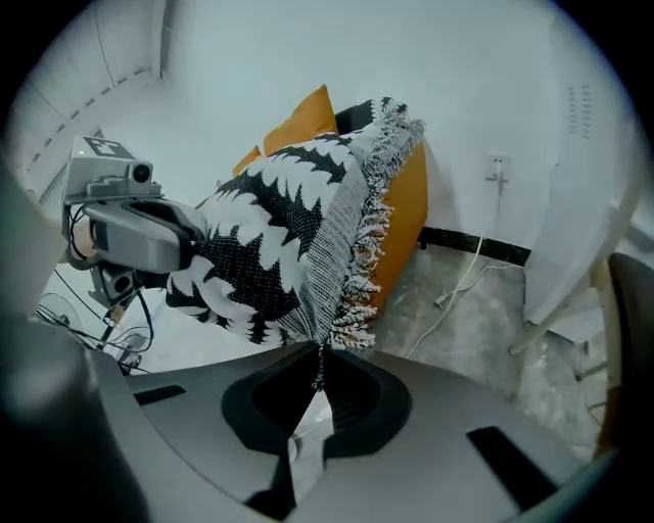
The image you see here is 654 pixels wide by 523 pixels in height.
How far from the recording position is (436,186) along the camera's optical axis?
0.489 metres

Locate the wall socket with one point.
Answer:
(498, 164)

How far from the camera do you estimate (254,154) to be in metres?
0.804

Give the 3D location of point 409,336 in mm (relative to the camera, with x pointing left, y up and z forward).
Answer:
(-390, -329, 608)

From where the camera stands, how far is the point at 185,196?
1.453m

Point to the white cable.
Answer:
[458,286]

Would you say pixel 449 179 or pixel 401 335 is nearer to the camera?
pixel 449 179

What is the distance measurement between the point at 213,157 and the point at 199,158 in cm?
23.1

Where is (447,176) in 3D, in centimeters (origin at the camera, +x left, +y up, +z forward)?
(-45.9, 32.6, 43.4)

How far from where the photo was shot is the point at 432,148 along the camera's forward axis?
0.408 metres

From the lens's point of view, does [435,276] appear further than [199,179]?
No

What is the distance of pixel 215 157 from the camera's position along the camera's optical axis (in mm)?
1371

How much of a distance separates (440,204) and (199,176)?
7.931 feet

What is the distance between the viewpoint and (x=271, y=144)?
1.928 feet

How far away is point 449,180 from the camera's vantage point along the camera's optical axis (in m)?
0.439

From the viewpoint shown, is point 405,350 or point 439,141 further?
point 405,350

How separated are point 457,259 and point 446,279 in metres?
0.134

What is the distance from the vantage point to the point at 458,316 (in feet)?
1.795

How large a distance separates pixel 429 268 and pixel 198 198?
8.072 ft
